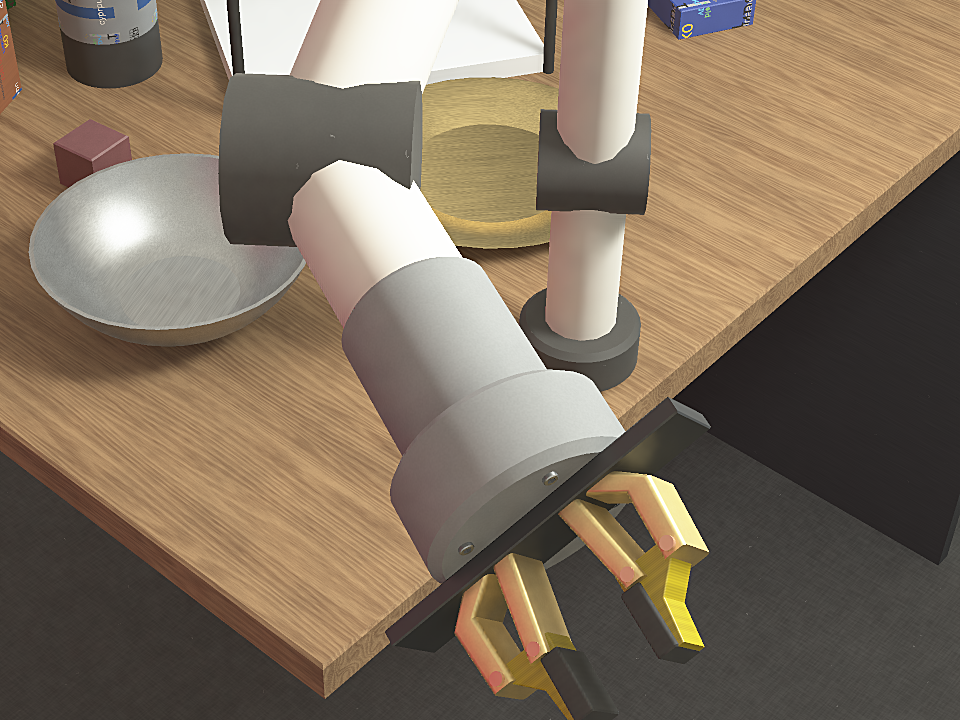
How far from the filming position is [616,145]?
0.992 m

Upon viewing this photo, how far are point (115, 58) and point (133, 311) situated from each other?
0.277m

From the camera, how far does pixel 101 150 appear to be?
1228 mm

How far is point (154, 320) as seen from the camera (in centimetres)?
114.6

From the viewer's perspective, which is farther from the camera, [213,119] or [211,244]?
[213,119]

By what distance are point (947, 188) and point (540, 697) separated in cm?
65.4

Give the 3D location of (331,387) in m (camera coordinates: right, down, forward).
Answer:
(-0.095, 0.018, 1.107)

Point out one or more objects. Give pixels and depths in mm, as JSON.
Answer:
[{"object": "bowl", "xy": [155, 255], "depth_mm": 1194}]

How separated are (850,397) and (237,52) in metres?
0.883

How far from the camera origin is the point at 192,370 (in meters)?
1.116

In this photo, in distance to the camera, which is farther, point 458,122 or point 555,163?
point 458,122

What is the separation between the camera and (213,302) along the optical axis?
1160mm

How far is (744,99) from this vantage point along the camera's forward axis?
1.359 metres

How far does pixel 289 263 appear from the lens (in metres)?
1.155

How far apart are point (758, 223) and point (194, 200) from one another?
15.76 inches

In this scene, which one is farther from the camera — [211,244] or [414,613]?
[211,244]

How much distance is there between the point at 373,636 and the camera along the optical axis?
3.189 feet

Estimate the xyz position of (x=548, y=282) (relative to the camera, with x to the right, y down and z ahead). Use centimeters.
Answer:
(4.3, -4.8, 108.3)
